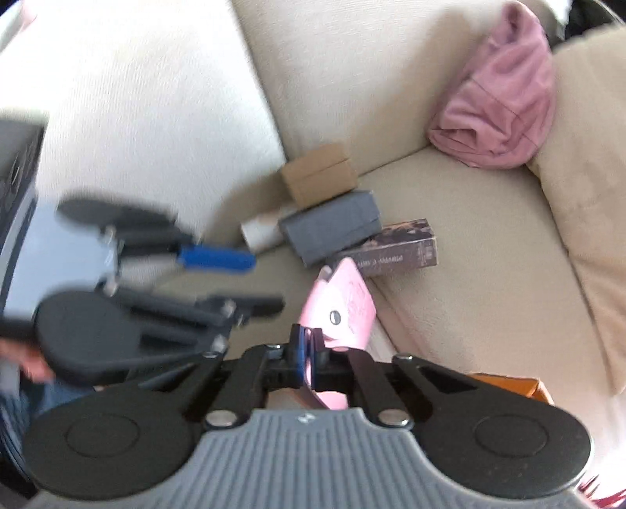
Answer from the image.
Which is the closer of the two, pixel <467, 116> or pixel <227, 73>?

pixel <227, 73>

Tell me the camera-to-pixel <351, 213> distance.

roughly 255 millimeters

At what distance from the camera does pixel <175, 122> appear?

roughly 229 millimeters

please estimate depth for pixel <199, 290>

roughly 312 millimeters

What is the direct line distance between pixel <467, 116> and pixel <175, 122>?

roughly 305 millimeters

